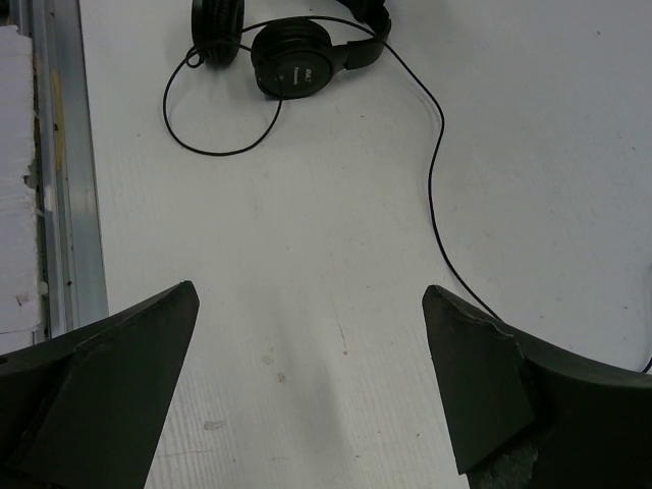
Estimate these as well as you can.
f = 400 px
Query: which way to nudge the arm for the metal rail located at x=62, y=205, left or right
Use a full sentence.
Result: To reach the metal rail located at x=62, y=205, the hand has to go left.
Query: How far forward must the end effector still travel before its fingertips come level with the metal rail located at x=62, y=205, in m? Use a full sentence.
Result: Measured along the approach axis, the fingertips are short of the metal rail located at x=62, y=205 by 0.134 m.
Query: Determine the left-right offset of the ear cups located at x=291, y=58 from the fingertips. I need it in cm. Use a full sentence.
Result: Centering the tool tip on the ear cups located at x=291, y=58 calls for a sideways translation of 2.3 cm to the left.
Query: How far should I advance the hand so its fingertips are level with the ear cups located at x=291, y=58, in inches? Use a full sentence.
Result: Along the gripper's pointing direction, the ear cups located at x=291, y=58 lies ahead of the fingertips by 9.2 in.
